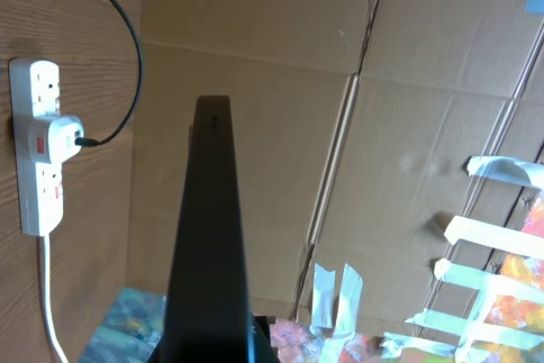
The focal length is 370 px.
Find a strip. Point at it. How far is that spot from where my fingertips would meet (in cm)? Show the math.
Where the fingertips would meet: pixel (216, 325), depth ≈ 9.5 cm
Strip: pixel (440, 320), depth ≈ 88.9 cm
Ahead = object depth − fingertip depth = 88.9 − 9.5 = 79.4 cm
Right of the fingertips ≈ 54.1 cm
Down from the fingertips ≈ 27.3 cm
Distance = √(ahead² + right² + down²) = √(79.4² + 54.1² + 27.3²) = 99.9 cm
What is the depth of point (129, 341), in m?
1.02
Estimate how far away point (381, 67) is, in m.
0.71
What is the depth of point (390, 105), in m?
0.73
